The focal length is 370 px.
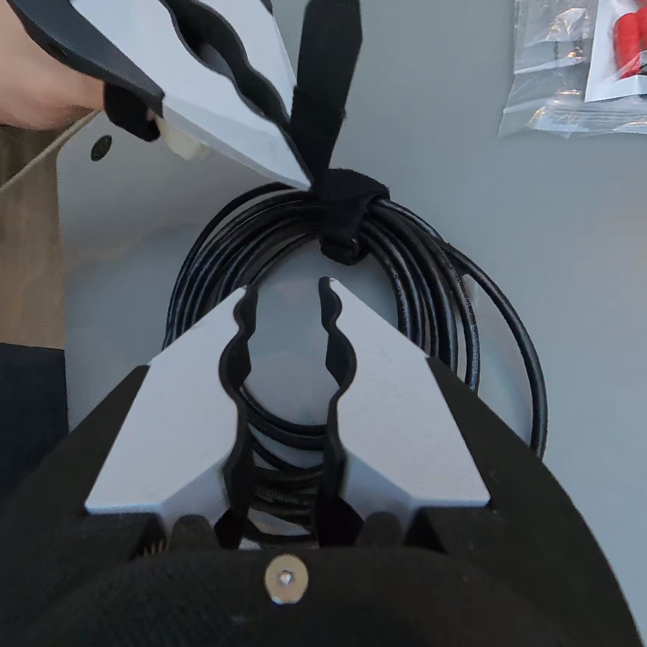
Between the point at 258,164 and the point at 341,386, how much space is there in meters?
0.10

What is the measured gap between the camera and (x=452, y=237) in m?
0.23

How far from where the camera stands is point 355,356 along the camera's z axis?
0.10 m

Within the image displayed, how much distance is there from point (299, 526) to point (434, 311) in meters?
0.14

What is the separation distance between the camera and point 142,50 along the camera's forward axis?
4.97 inches

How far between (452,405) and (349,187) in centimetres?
15.2

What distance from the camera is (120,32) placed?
12.3 centimetres

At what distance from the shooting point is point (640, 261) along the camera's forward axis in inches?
7.45

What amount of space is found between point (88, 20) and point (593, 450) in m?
0.26

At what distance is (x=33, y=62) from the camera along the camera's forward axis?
0.16m

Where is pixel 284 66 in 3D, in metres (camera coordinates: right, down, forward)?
(-0.016, -0.104, 0.148)

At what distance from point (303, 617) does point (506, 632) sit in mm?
25

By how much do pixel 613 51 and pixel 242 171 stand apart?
24.6 cm

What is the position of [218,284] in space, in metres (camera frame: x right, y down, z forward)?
(-0.077, -0.028, 0.262)

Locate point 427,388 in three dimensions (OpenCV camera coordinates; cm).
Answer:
(2.4, 1.5, 8.9)

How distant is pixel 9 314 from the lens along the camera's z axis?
67.80 inches

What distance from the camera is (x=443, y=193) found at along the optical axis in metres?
0.24

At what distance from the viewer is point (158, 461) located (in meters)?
0.07
